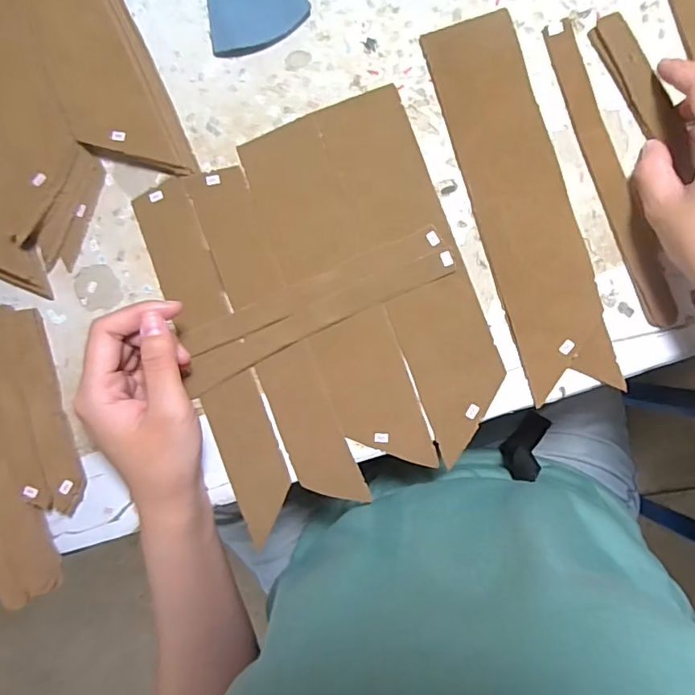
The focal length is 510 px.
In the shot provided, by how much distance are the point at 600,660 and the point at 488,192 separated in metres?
0.245

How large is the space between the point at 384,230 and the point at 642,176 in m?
0.148

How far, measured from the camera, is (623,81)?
0.990ft

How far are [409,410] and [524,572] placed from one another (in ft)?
0.383

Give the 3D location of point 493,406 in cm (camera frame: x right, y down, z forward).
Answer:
(9.0, 3.6, 31.2)

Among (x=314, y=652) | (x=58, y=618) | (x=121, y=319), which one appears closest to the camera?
(x=314, y=652)

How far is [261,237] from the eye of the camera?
326 mm

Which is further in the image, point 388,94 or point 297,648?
point 388,94

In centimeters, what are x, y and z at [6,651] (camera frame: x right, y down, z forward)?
(-92.3, 82.1, 136.8)

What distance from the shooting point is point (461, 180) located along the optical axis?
1.040 feet

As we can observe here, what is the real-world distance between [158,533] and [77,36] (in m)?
0.313

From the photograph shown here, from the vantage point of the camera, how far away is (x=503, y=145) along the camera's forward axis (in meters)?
0.310

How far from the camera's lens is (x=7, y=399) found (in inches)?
12.67

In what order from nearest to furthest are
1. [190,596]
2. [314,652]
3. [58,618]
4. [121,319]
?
[314,652], [121,319], [190,596], [58,618]

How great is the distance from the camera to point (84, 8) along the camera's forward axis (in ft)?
1.056

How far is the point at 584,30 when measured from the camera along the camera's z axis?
308 mm

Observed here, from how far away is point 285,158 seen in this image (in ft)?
1.077

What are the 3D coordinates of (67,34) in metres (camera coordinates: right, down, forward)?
(-0.179, -0.200, 0.323)

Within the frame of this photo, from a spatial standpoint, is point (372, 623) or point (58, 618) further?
point (58, 618)

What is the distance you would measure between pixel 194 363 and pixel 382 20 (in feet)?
0.823

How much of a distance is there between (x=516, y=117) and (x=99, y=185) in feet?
0.897

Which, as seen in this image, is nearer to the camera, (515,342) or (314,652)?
(314,652)

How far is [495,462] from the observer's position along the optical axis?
455 mm
